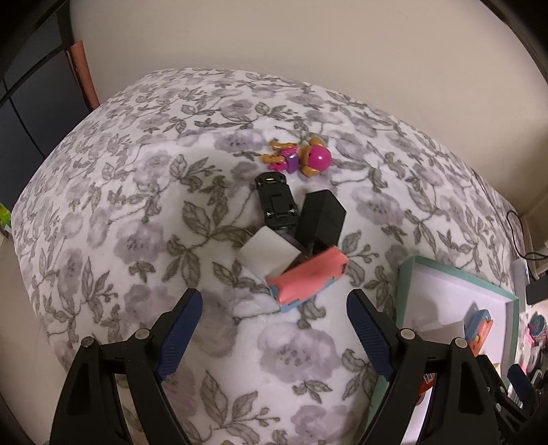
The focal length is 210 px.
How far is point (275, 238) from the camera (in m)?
0.190
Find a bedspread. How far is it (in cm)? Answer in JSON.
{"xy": [141, 209], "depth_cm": 22.8}
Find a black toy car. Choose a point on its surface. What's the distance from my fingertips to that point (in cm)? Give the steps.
Where the fingertips would meet: pixel (272, 290), depth ≈ 13.1 cm
Black toy car: pixel (280, 211), depth ≈ 20.2 cm
Ahead = object depth - fingertip depth = 20.2 - 13.1 = 7.1 cm
Right of the fingertips ≈ 0.7 cm
Down from the fingertips ≈ -5.8 cm
Straight-line distance = √(ahead² + right² + down²) = √(7.1² + 0.7² + (-5.8)²) = 9.2 cm
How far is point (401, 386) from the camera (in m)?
0.044
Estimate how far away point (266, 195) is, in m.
0.215
